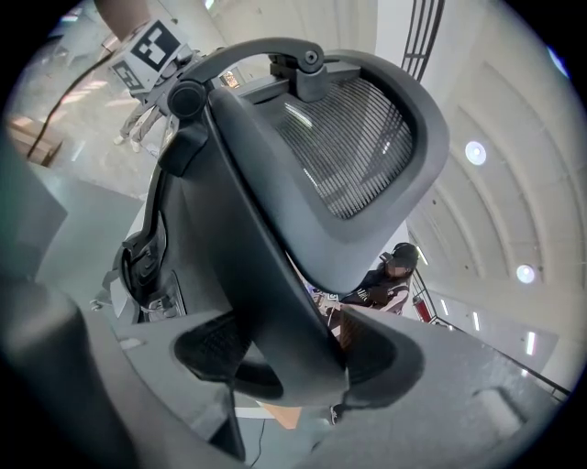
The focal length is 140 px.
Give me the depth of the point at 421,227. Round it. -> 5.29 m
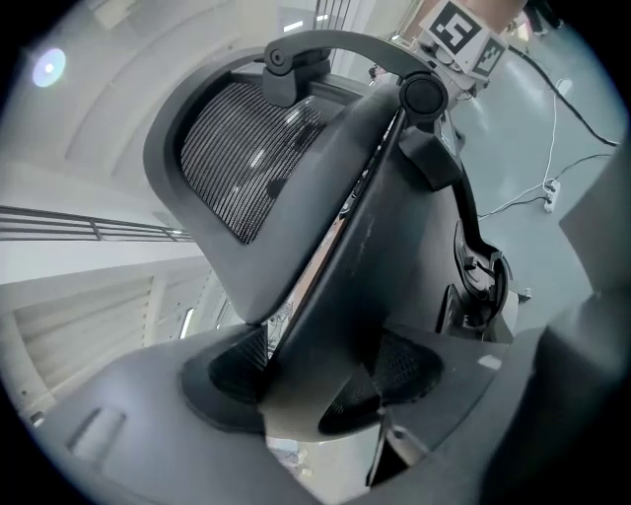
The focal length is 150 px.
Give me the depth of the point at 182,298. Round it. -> 2.25 m
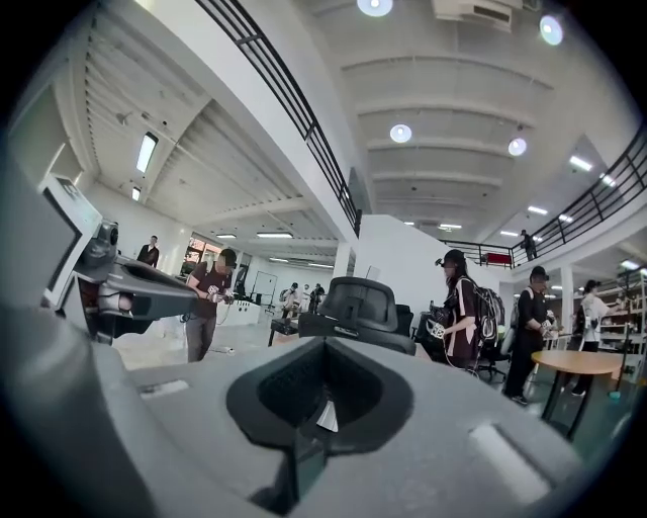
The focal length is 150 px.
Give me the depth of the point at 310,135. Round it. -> 1.80 m
